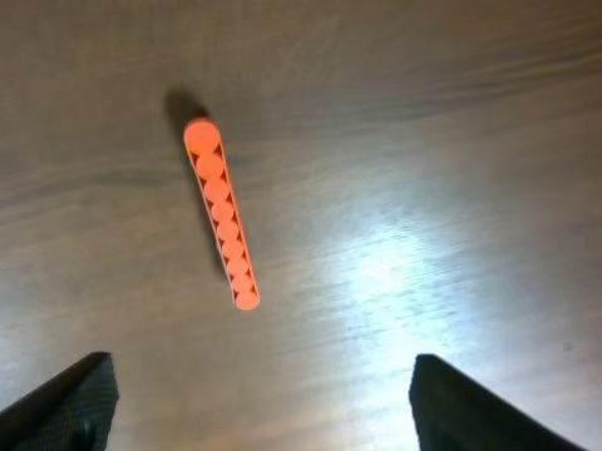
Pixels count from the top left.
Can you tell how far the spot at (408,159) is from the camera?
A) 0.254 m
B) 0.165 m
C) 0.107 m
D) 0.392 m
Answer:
A) 0.254 m
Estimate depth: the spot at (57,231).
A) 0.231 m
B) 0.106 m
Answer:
A) 0.231 m
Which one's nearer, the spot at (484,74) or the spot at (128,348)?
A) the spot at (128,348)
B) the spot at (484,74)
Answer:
B) the spot at (484,74)
